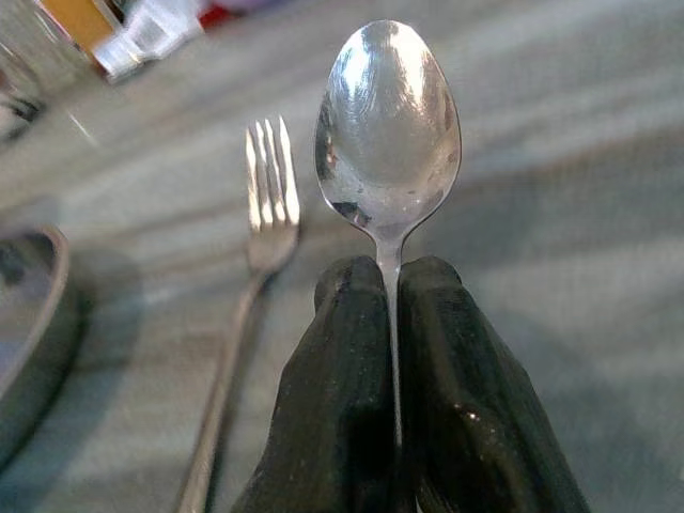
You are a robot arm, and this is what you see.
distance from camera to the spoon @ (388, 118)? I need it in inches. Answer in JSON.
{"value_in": 4.7}
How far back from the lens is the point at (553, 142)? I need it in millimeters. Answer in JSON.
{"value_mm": 147}
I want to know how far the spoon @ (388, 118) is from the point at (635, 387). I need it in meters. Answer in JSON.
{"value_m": 0.086}
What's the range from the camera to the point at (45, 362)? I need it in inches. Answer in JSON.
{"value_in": 6.2}
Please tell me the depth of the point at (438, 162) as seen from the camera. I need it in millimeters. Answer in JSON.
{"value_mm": 118}
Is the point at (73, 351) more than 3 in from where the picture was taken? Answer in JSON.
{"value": true}
